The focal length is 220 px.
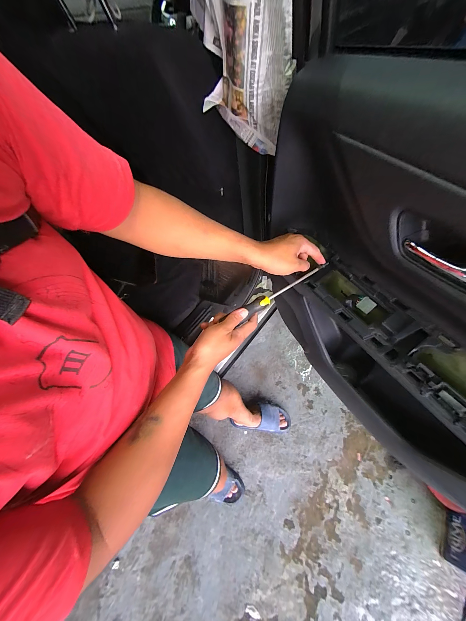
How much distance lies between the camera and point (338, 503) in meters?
0.933

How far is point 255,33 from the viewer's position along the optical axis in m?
0.377

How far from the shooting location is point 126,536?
0.253m

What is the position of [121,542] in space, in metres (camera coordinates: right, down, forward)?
(-0.127, 0.266, 0.249)

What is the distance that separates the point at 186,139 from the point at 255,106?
22.9cm

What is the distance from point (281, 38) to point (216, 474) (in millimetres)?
923

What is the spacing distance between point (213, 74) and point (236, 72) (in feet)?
0.360

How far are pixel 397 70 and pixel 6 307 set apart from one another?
463 mm

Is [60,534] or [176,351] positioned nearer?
[60,534]

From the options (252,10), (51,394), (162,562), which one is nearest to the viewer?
(51,394)

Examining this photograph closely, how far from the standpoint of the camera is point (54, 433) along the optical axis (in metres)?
0.218

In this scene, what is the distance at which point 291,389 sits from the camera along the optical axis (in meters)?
1.162

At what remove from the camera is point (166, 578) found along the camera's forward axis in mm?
858

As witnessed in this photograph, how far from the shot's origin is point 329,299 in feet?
1.437

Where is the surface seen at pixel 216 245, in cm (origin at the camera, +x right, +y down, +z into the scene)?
(-3.0, -11.7, 39.5)

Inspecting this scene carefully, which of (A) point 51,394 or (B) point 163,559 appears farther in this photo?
(B) point 163,559

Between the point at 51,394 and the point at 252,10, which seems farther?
the point at 252,10

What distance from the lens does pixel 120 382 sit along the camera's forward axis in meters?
0.287

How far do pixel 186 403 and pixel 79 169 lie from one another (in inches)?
12.77

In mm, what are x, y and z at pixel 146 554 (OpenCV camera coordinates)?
(-356, 1002, 896)

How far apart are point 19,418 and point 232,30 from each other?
65.2 centimetres

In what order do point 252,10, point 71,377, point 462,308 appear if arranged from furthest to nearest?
point 252,10
point 462,308
point 71,377

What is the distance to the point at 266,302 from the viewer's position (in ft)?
1.413
